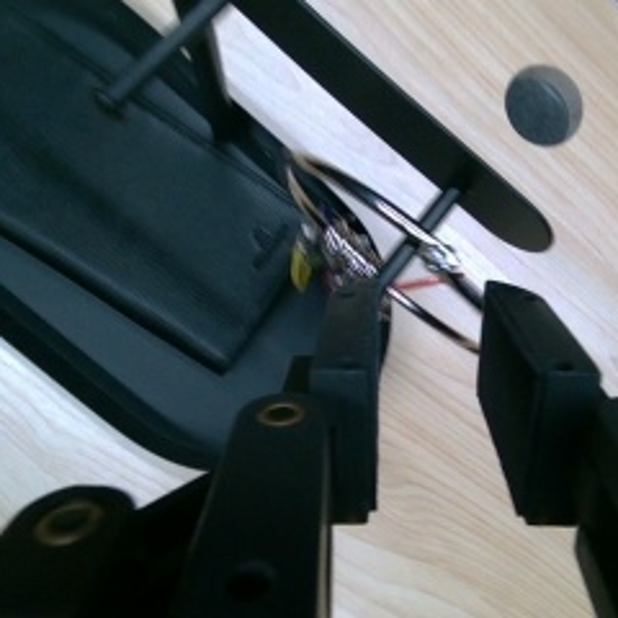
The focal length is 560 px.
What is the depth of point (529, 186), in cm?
33.0
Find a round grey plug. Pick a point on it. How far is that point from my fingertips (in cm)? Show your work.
Where the fingertips would meet: at (429, 341), depth ≈ 11.2 cm
Round grey plug: at (544, 106), depth ≈ 33.4 cm
Forward = object depth - fingertip depth = 33.4 - 11.2 = 22.2 cm
Right of the fingertips ≈ 8.6 cm
Down from the fingertips ≈ -12.7 cm
Distance = √(forward² + right² + down²) = √(22.2² + 8.6² + (-12.7)²) = 27.0 cm
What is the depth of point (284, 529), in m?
0.054
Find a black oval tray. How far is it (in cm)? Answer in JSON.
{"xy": [34, 359], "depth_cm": 28.0}
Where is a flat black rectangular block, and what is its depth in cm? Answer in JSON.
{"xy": [73, 181], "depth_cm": 28.6}
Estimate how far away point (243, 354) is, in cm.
29.6
